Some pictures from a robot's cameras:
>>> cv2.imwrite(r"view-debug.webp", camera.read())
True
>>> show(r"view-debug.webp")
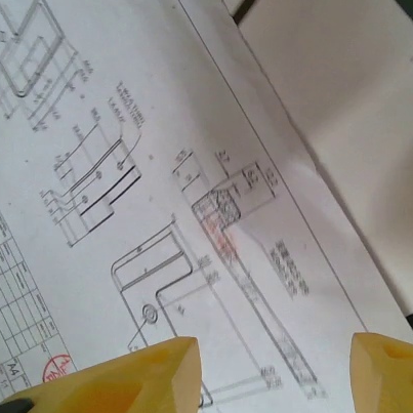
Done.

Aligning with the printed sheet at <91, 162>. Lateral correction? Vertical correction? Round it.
Left: 3 in and up: 1 in

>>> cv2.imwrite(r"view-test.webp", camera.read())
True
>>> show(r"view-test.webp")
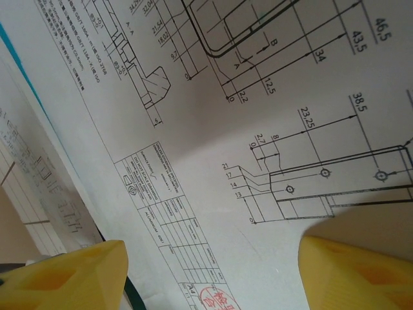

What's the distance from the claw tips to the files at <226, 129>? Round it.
2 in

